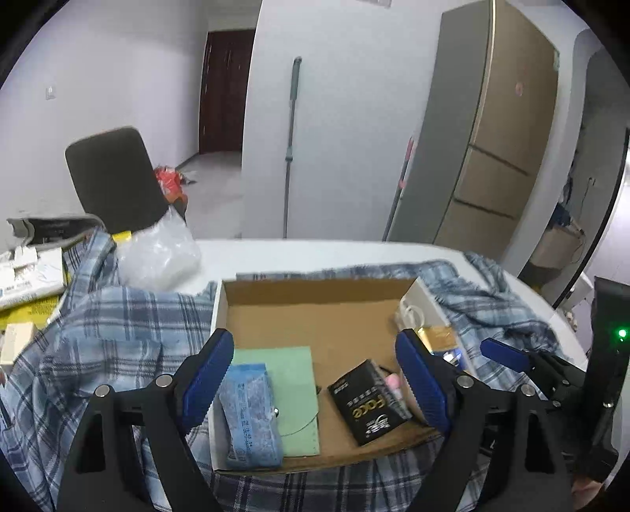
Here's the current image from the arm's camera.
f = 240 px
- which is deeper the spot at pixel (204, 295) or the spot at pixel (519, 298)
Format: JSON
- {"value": "spot at pixel (519, 298)"}
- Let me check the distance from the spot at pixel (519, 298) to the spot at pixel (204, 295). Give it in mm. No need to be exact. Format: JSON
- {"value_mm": 510}
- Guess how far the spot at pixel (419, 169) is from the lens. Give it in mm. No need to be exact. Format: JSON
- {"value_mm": 1158}
